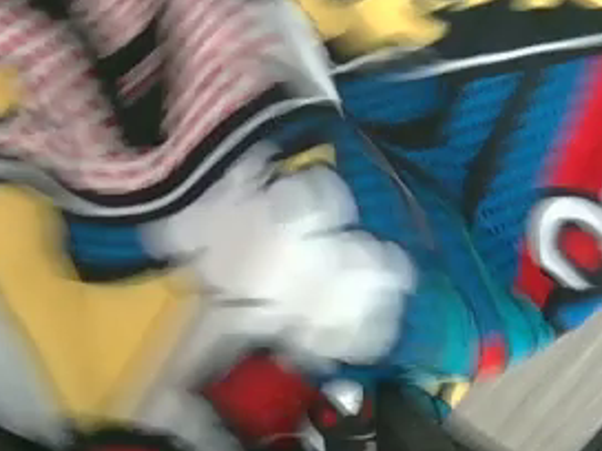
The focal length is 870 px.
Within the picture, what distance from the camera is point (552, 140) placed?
0.225 metres

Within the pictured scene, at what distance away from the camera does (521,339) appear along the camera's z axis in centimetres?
18.6

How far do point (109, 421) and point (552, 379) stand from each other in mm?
288

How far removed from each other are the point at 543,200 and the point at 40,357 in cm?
13.9

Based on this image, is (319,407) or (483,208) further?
(483,208)

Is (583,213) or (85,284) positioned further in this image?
(583,213)

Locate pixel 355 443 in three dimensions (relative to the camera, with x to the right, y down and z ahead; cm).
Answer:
(0.9, 3.5, 13.7)

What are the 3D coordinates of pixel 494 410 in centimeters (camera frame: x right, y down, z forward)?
(8.3, 8.0, 37.4)

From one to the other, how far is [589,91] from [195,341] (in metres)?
0.150

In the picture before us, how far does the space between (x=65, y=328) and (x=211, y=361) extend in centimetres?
2.2

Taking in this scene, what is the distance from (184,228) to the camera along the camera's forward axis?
5.21 inches

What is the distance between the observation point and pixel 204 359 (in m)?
0.126

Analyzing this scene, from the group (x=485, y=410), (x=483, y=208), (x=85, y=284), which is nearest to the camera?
(x=85, y=284)

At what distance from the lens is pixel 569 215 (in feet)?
0.717

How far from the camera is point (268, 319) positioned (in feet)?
0.421

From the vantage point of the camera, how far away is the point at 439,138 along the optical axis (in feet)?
0.700

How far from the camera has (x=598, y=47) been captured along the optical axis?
0.238 metres

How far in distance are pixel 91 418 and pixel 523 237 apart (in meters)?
0.124

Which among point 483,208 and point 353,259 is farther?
point 483,208

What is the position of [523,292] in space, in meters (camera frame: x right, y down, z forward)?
(0.050, 0.016, 0.201)

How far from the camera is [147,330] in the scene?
4.92 inches

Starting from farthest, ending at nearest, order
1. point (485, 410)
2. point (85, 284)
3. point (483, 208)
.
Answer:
point (485, 410)
point (483, 208)
point (85, 284)

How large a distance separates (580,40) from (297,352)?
14.5 centimetres
